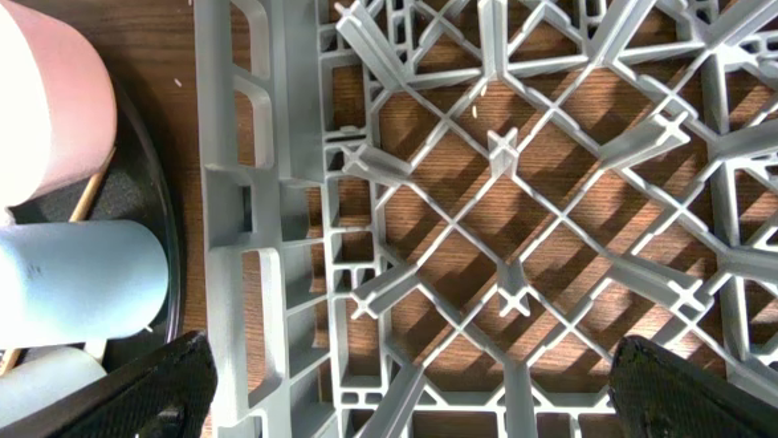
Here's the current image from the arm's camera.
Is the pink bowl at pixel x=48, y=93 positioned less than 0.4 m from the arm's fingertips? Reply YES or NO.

YES

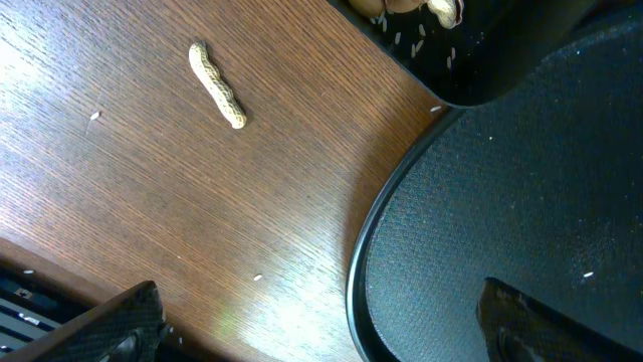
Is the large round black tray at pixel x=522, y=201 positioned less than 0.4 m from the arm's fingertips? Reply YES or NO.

YES

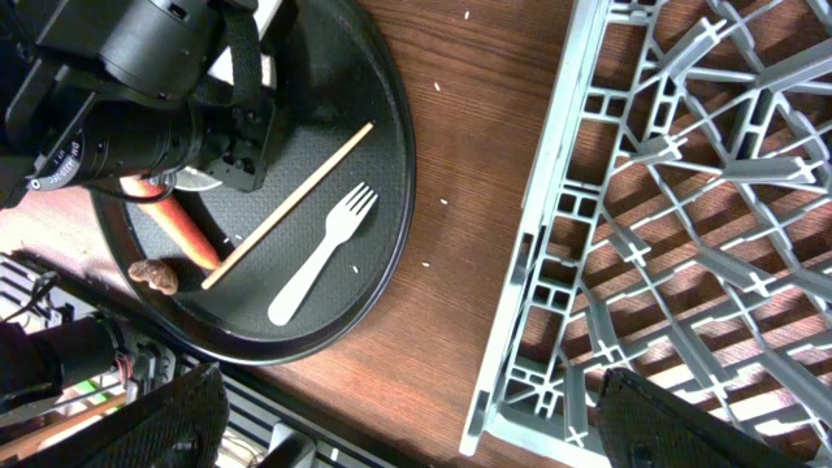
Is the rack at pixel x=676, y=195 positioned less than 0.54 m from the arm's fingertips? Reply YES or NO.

YES

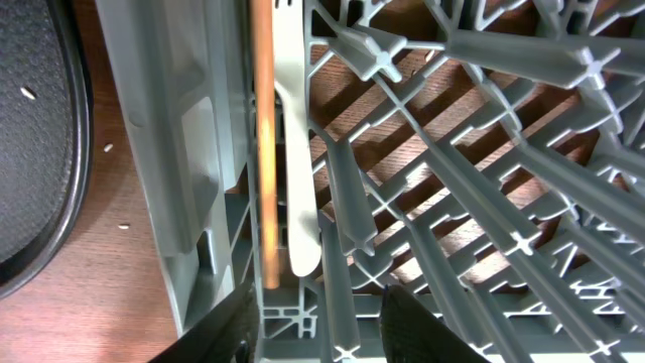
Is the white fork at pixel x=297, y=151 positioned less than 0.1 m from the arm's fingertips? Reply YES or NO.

YES

